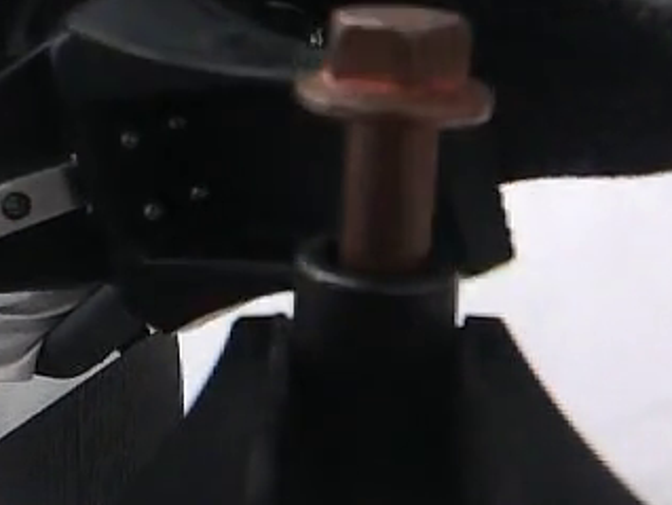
In this image, which is closer: the rusty bolt at pixel [396, 77] or the point at [571, 189]? The nearer one is the rusty bolt at pixel [396, 77].
Depth estimate for the black sleeve at pixel [368, 394], please. Depth: 10.8 cm.
What is the true 3D distance from the rusty bolt at pixel [396, 77] to the black sleeve at pixel [368, 394]? That's roughly 3.2 cm.
Given the point at [438, 484] and the point at [495, 161], return the one closer to the camera. It looks like the point at [438, 484] is nearer.
Find the real distance, not the image one, between the point at [639, 459] and the point at [438, 484]. 31.4 cm or so.
camera to the point at [233, 159] distance pls 14.9 cm or so.
Which is nearer to the camera, would you say: the point at [417, 165] or the point at [305, 178]? the point at [417, 165]
